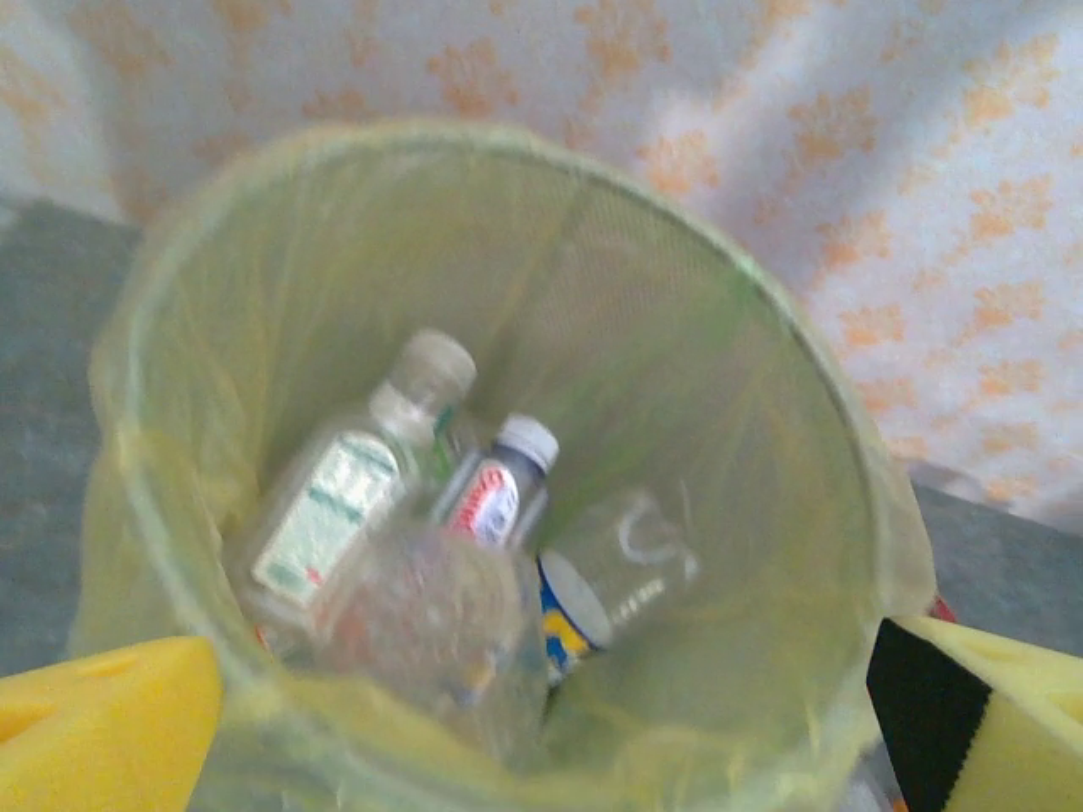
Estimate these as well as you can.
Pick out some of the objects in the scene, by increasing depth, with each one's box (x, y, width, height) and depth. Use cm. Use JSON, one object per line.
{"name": "clear plastic bottle", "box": [315, 519, 233, 244], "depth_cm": 20.2}
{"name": "clear plastic bottle", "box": [225, 330, 251, 326], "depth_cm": 29.9}
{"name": "clear plastic bottle", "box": [433, 414, 125, 136], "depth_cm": 31.5}
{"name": "clear plastic bottle", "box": [538, 489, 161, 196], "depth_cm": 31.6}
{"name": "trash bin", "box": [71, 122, 861, 690], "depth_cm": 34.0}
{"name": "white floral curtain", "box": [0, 0, 1083, 531], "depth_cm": 42.5}

